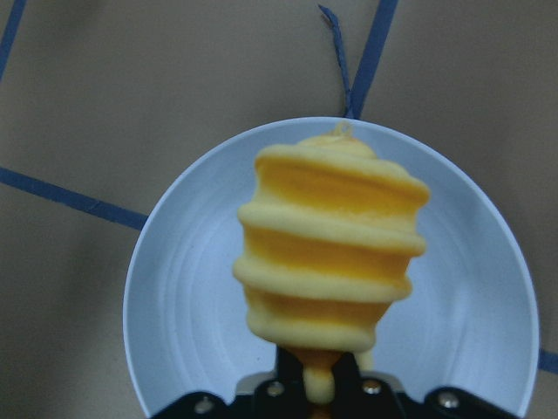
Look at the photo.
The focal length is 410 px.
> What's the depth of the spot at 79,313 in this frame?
10.0 inches
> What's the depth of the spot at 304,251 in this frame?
4.8 inches
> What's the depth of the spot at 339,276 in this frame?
4.8 inches
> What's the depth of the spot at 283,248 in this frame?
4.8 inches
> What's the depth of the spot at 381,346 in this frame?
8.4 inches
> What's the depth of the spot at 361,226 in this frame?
4.8 inches
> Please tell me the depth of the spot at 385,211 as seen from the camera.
5.0 inches
